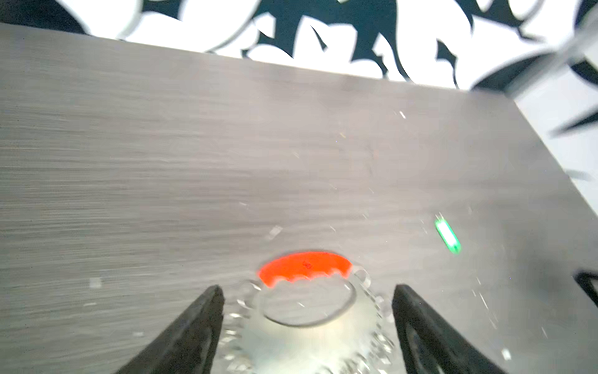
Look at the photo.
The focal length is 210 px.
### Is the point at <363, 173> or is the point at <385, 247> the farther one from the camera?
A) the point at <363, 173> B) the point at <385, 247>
A

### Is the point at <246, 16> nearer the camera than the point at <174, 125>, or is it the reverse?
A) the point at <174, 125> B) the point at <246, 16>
A

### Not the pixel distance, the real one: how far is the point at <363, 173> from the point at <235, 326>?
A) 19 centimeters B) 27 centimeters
B

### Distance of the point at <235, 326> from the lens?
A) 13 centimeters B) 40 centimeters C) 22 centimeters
C

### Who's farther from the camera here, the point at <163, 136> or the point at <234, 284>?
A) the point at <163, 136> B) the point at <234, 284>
A

